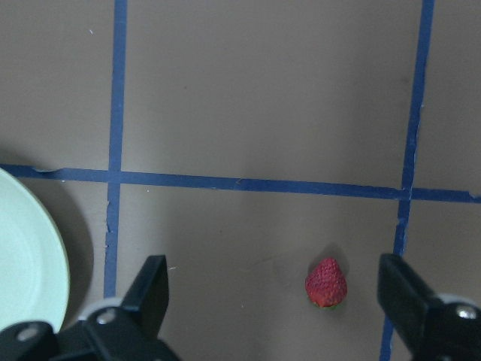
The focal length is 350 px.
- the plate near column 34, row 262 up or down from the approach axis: down
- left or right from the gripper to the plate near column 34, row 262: left
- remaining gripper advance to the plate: 10.6 centimeters
